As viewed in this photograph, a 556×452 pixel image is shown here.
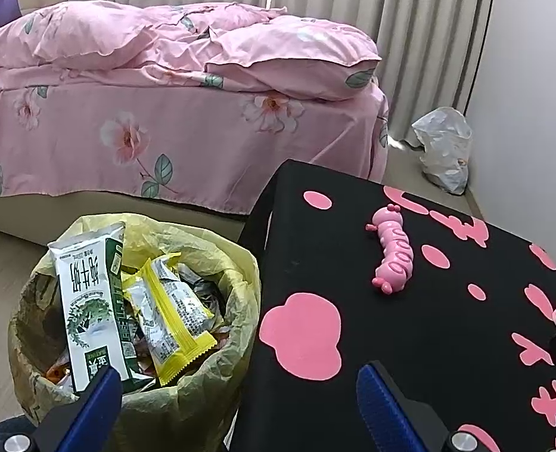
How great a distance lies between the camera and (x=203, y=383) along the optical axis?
250 millimetres

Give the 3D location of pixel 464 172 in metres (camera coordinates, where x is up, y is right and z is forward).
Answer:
(0.322, 1.026, 1.819)

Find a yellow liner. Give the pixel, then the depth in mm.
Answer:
[182,422], 243 mm

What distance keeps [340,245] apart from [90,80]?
24.75 inches

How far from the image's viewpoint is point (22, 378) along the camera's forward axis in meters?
0.227

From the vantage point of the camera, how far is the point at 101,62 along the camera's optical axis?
2.010 ft

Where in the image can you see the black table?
(361, 434)

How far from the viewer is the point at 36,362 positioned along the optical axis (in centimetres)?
26.4

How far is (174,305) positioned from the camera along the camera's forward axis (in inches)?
11.66

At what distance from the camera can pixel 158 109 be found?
2.205ft

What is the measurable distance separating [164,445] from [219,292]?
15.4 centimetres

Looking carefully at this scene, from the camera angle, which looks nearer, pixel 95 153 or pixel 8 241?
pixel 95 153

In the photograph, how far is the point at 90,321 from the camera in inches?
10.98

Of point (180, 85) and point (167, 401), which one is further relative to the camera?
point (180, 85)

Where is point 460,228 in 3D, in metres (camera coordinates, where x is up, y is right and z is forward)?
(0.004, 0.291, 0.531)

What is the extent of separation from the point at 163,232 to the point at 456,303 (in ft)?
1.081

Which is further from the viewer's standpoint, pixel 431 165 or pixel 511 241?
pixel 431 165

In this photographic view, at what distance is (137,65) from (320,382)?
67.4 cm

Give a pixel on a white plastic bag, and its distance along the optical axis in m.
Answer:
[444, 148], 1.760 m

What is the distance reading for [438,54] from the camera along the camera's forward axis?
6.541 feet
